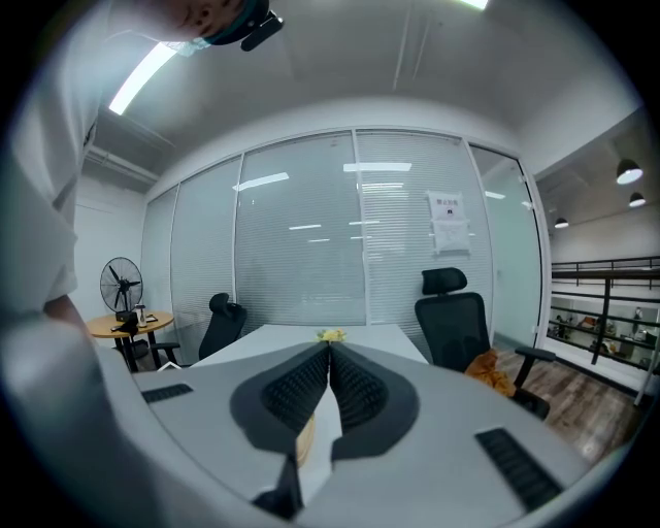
Prompt: The surface at <239, 174> closer than the surface at <424, 219>? (Y/N)
Response: N

Prompt: In three-dimensional space, how far apart are the surface at <236, 298> and the surface at <424, 219>?
Response: 166.8 cm

Prompt: Please tell me the depth of the surface at <286, 134> as seen from the camera.
Response: 124.4 cm

Prompt: How far does the camera sit from the surface at <410, 227>?
Response: 107.0 cm

Prompt: What's the distance to the surface at <236, 298> from the camera position?
Response: 121.2 cm

Prompt: Let me know the depth of the surface at <350, 191>.
Response: 113.0 cm

Prompt: What distance is the surface at <320, 145> from the camera at?
Response: 119.0 cm

